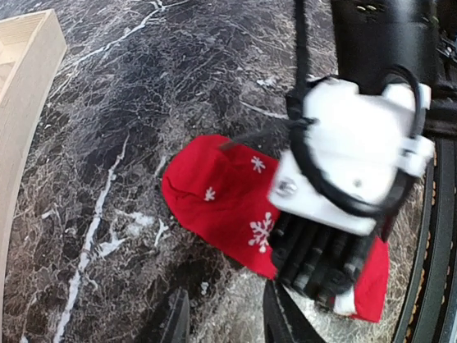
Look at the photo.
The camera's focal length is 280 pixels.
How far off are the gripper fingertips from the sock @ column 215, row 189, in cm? Around 9.8 centimetres, I'd say.
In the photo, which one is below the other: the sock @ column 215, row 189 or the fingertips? The fingertips appear below the sock @ column 215, row 189 in the photo.
